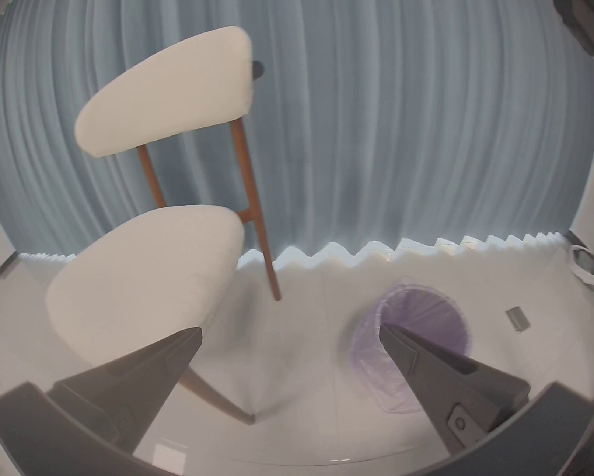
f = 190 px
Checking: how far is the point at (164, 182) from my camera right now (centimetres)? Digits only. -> 60.8
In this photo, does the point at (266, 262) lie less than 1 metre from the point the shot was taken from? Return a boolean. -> True
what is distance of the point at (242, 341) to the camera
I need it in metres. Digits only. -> 0.576
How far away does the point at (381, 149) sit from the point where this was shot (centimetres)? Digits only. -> 63.1
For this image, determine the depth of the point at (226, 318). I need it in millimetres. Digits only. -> 644
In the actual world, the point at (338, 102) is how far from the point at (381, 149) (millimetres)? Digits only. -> 230
